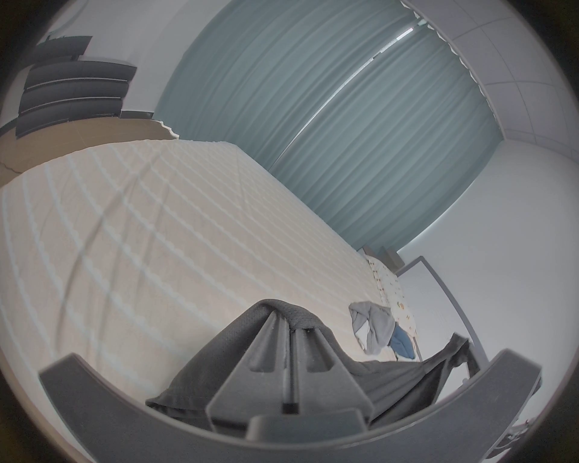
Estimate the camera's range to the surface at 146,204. 295 millimeters
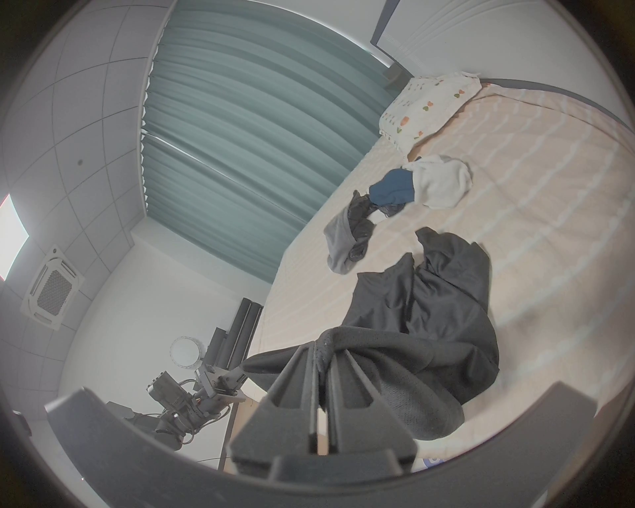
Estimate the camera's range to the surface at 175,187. 1846 millimeters
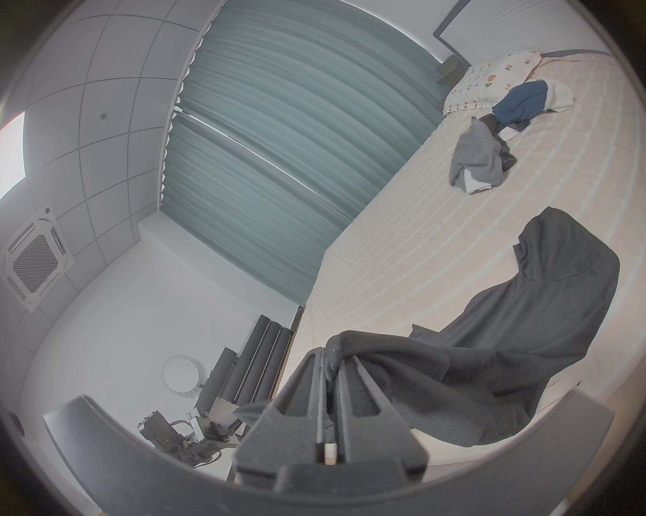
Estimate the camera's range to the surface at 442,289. 357 millimeters
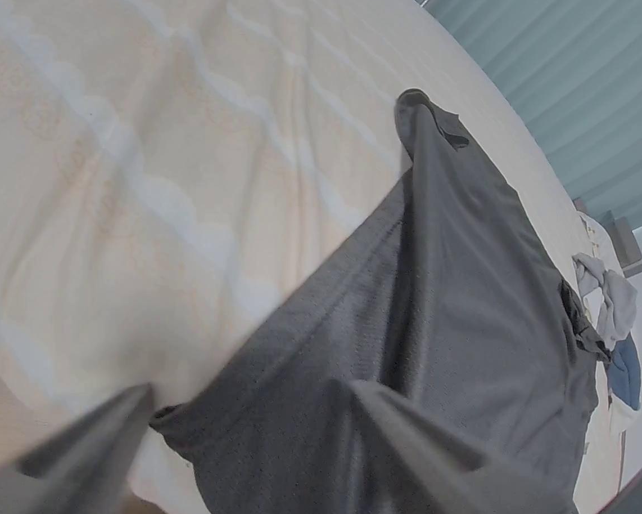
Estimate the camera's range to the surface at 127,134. 91 millimeters
